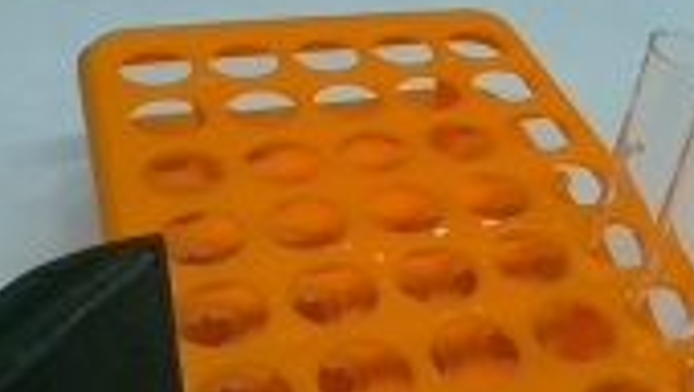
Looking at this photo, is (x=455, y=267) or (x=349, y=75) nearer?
(x=455, y=267)

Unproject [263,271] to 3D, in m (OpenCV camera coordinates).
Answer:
(-0.016, 0.016, 0.191)

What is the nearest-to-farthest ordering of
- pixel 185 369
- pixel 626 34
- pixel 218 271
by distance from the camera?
pixel 185 369 → pixel 218 271 → pixel 626 34

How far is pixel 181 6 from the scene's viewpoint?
36.6 centimetres

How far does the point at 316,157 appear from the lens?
22.4 cm

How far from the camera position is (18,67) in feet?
1.081

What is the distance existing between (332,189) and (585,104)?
15.7cm

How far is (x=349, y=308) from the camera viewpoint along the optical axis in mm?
189

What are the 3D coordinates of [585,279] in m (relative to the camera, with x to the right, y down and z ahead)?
(0.053, 0.019, 0.192)

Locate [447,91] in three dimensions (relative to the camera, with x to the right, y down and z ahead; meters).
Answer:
(0.029, -0.030, 0.253)

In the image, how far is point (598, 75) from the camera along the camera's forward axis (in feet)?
1.147

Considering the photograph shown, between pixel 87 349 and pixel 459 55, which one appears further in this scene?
pixel 459 55

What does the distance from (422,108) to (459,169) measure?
0.038 meters

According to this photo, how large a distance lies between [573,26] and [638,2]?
0.047 meters

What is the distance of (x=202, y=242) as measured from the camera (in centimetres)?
19.9

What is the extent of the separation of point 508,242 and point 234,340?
6.5 cm

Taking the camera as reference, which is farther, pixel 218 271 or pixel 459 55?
pixel 459 55

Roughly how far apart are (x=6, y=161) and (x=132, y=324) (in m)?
0.226

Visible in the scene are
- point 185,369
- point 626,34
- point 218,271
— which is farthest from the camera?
point 626,34

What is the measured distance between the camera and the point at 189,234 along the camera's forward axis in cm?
20.1

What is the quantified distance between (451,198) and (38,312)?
145 millimetres

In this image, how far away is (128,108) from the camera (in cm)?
23.3

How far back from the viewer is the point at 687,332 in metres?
0.179
